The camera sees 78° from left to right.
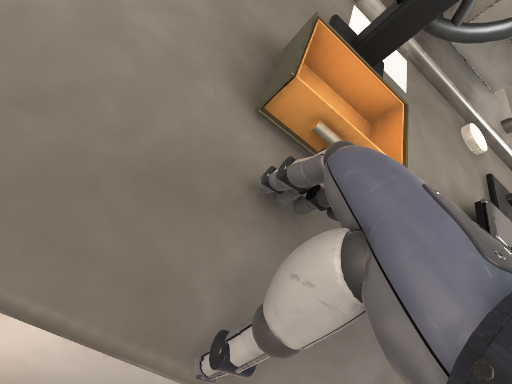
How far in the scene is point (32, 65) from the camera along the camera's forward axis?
177 millimetres

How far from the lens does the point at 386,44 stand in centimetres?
35.0

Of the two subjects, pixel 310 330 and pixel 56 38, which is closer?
pixel 310 330

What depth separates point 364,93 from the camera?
331 mm

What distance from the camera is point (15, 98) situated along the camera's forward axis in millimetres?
166

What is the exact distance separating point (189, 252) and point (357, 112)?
0.256 metres

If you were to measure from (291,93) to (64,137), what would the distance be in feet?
0.522

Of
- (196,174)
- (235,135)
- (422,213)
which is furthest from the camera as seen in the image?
(235,135)

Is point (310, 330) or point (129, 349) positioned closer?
point (310, 330)

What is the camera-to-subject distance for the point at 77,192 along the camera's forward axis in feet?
0.545

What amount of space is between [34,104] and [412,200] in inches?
7.48

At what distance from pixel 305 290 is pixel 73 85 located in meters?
0.178

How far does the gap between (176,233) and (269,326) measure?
3.75 inches

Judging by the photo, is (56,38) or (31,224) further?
(56,38)

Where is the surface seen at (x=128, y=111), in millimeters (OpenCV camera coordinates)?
(-81, -51, 200)

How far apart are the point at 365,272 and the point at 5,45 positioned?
21.5 cm

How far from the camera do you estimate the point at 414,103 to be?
1.577 ft

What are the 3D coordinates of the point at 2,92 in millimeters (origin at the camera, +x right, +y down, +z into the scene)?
(-132, -52, 163)

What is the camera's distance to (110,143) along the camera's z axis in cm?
18.6

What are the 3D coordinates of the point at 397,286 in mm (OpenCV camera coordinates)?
(35, 23, 77)

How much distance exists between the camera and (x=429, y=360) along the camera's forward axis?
0.067 meters

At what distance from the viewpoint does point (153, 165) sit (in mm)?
197

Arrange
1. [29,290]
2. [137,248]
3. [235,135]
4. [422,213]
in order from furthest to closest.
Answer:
[235,135], [137,248], [29,290], [422,213]
